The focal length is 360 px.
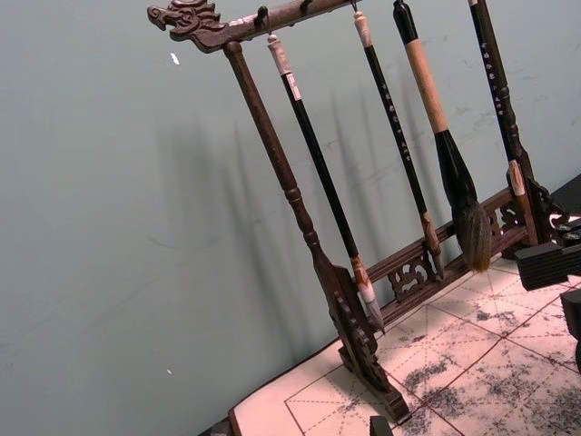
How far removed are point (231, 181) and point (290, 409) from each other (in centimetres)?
21.7

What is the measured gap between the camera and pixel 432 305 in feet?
0.957

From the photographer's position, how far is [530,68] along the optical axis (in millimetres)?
426

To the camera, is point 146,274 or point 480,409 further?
point 146,274

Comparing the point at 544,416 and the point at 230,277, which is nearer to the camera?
the point at 544,416

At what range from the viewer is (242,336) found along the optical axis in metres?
0.364

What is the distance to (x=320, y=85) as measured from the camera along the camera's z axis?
1.217 feet

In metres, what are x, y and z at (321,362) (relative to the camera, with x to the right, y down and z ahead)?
(0.029, 0.131, 0.326)

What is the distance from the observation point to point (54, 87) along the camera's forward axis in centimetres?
30.1

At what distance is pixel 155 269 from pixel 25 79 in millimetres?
195

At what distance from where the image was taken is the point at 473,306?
0.271 metres

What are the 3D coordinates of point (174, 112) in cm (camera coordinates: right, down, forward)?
(-11.0, -10.2, 33.9)

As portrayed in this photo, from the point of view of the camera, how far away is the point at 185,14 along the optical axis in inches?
8.87

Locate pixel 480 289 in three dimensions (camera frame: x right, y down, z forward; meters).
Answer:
(0.153, 0.056, 0.284)

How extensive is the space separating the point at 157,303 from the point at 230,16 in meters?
0.279

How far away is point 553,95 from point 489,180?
0.132m

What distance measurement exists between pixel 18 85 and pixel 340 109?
29.2cm

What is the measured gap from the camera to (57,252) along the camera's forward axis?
335 millimetres

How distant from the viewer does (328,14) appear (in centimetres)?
34.8

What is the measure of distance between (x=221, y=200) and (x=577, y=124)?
45.7 centimetres

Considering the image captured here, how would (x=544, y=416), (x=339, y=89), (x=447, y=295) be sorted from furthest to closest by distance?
(x=339, y=89) > (x=447, y=295) > (x=544, y=416)

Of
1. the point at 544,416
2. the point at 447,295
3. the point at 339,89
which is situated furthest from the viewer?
the point at 339,89

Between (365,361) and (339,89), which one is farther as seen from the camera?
(339,89)
